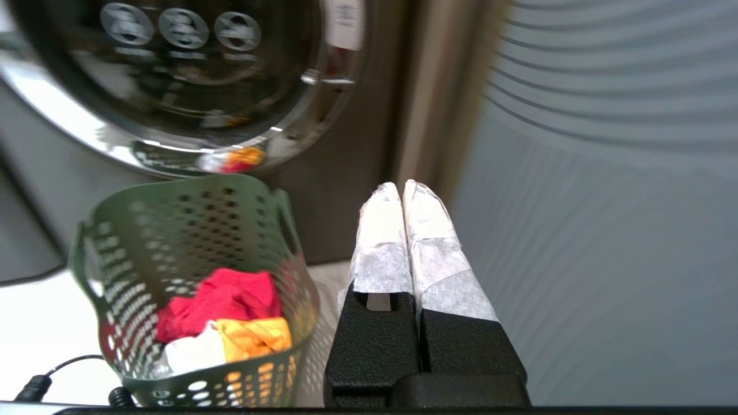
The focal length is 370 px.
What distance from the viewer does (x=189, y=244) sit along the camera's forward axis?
74.1 cm

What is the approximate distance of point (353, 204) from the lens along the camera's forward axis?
0.843 m

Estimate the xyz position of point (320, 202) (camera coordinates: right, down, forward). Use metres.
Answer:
(-0.105, -0.012, 0.810)

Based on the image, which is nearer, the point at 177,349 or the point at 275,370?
the point at 275,370

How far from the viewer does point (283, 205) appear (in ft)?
1.864

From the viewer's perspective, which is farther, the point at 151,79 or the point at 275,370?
the point at 151,79

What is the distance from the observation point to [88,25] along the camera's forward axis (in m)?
0.513

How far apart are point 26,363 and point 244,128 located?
600 mm

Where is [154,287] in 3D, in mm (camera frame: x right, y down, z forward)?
(-420, 156, 720)

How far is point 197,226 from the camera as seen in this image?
72.7 centimetres

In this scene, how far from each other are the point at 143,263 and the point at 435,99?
62.4cm

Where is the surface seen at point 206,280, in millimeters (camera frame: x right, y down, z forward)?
(-333, 149, 754)

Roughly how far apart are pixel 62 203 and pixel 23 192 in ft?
0.371

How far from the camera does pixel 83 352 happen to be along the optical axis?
711 millimetres

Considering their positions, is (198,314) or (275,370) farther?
(198,314)

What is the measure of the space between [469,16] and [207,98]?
446 millimetres

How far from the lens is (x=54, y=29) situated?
0.507 metres

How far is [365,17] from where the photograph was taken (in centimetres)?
58.2

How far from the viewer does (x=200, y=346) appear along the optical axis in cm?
60.3

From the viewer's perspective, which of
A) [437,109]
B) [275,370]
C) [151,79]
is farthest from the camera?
[437,109]

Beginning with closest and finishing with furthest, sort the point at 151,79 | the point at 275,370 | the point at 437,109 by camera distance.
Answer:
1. the point at 275,370
2. the point at 151,79
3. the point at 437,109

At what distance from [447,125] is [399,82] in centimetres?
12.3

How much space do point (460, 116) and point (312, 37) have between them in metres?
0.303
